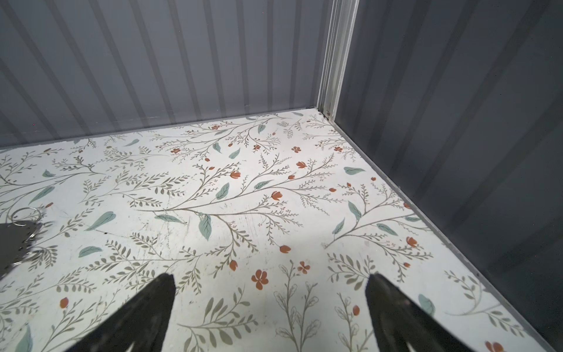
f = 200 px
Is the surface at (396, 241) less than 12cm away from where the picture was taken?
No

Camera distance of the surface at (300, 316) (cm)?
17.4cm, roughly.

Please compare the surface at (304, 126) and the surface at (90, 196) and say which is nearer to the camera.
The closer one is the surface at (90, 196).

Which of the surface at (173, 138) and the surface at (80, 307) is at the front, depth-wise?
The surface at (80, 307) is closer.

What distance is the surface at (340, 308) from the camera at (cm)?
I'd estimate 17.9cm.

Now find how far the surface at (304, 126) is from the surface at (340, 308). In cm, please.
Somewhere around 30.7cm.

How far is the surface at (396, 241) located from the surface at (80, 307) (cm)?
Looks like 32.3cm.

